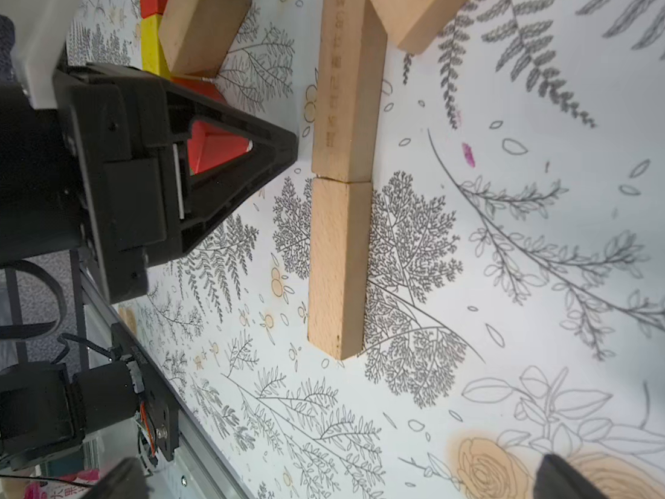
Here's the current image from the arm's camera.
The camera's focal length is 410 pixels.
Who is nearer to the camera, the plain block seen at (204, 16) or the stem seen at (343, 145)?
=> stem
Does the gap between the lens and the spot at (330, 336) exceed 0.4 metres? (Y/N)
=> N
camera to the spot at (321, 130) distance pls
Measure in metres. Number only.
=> 0.172
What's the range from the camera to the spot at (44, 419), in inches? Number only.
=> 15.5
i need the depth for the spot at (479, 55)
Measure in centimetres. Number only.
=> 13.2
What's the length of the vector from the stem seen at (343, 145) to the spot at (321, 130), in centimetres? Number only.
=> 1.5
